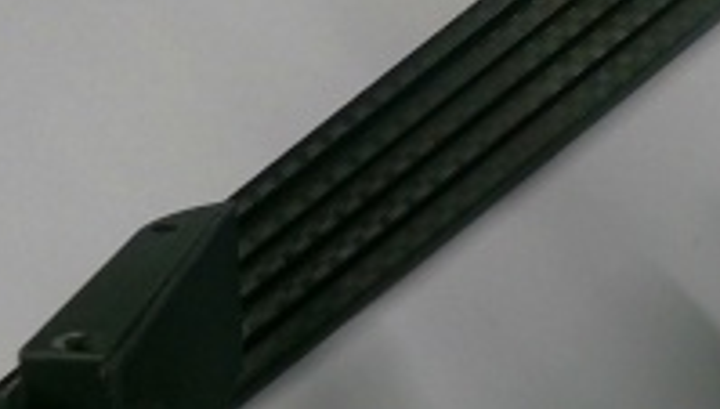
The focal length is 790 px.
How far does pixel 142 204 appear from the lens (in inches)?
5.27

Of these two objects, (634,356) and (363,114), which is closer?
(634,356)

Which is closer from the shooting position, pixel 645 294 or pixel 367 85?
pixel 645 294

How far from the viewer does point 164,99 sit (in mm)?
143

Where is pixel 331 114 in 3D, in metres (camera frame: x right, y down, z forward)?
(-0.005, -0.016, 0.135)

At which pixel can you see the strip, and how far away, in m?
(522,95), 0.125 m

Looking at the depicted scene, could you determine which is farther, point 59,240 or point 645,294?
point 59,240

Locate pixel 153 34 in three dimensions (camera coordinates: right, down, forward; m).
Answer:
(-0.039, -0.032, 0.151)

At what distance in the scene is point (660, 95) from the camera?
12.5cm

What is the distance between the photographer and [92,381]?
0.207ft

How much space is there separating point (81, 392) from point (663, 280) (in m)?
0.08

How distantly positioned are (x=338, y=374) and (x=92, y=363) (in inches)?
2.22

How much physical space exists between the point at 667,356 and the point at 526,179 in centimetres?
3.4

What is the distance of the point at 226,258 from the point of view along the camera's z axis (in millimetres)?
91

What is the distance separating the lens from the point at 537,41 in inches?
5.10

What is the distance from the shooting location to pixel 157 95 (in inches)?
5.66

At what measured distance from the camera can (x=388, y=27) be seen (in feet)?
0.46
